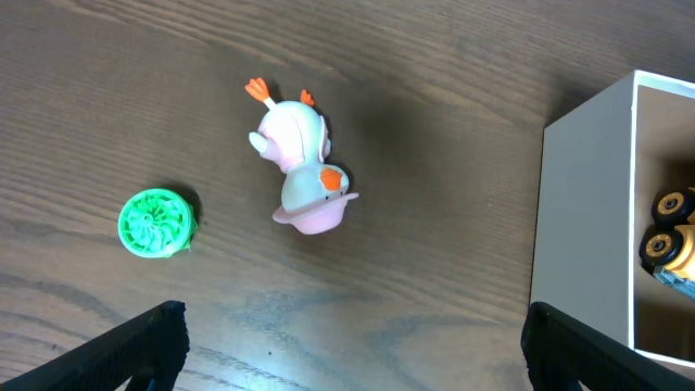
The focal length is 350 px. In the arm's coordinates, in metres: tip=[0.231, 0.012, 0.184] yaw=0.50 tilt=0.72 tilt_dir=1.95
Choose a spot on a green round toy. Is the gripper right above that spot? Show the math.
Green round toy: pixel (158, 222)
Spot straight below the gripper: (321, 298)
Error right in the image: about -0.123 m
Error up in the image: about 0.054 m
Image right, in the arm's axes = (cos(yaw), sin(yaw)) = (cos(0.50), sin(0.50)) = (0.878, 0.479)
Image up, in the arm's axes = (-sin(yaw), cos(yaw)) = (-0.479, 0.878)
Move = error right * image right + error up * image up = -0.123 * (0.878, 0.479) + 0.054 * (-0.479, 0.878) = (-0.134, -0.012) m
New position = tip + move = (0.231, 0.012) + (-0.134, -0.012) = (0.097, 0.000) m
Distance to move = sqrt((-0.134)^2 + (-0.012)^2) = 0.135 m
Lined up (within 0.02 m)? 0.135 >= 0.02, so no
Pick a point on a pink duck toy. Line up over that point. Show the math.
Pink duck toy: pixel (302, 178)
Spot straight below the gripper: (321, 298)
Error right in the image: about -0.018 m
Error up in the image: about 0.084 m
Image right, in the arm's axes = (cos(yaw), sin(yaw)) = (cos(0.50), sin(0.50)) = (0.878, 0.479)
Image up, in the arm's axes = (-sin(yaw), cos(yaw)) = (-0.479, 0.878)
Move = error right * image right + error up * image up = -0.018 * (0.878, 0.479) + 0.084 * (-0.479, 0.878) = (-0.056, 0.065) m
New position = tip + move = (0.231, 0.012) + (-0.056, 0.065) = (0.175, 0.077) m
Distance to move = sqrt((-0.056)^2 + 0.065^2) = 0.086 m
Lined up already (within 0.02 m)? 0.086 >= 0.02, so no
